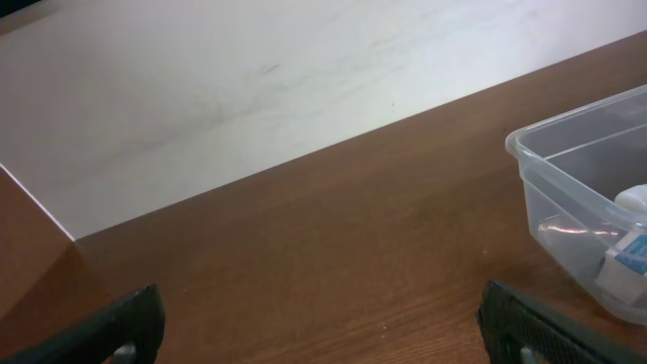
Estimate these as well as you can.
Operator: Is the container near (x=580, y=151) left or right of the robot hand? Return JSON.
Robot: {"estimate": "right"}
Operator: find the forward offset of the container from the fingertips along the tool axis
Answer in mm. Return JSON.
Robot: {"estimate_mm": 192}
